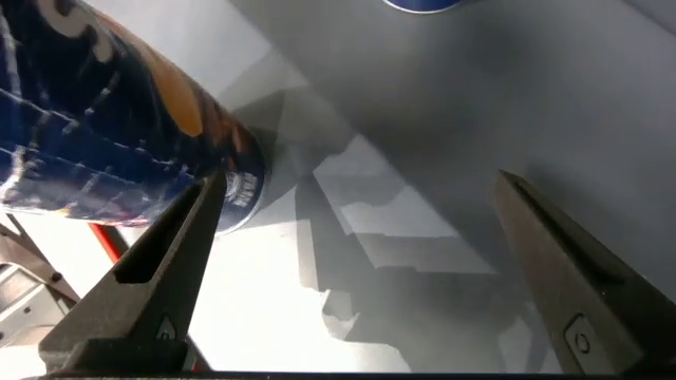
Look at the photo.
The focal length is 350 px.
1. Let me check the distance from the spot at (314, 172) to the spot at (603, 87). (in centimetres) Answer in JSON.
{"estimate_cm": 16.4}
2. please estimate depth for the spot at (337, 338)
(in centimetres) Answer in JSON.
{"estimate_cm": 18.1}
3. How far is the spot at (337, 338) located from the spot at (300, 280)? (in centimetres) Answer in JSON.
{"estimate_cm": 3.6}
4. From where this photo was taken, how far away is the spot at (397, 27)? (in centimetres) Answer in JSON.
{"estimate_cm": 21.2}
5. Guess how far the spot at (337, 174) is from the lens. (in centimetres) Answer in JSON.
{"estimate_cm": 19.9}
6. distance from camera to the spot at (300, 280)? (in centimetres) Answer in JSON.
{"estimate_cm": 19.0}
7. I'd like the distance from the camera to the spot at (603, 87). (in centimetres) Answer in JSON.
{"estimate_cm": 18.4}
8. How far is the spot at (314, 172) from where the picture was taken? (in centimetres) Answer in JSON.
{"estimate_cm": 20.1}
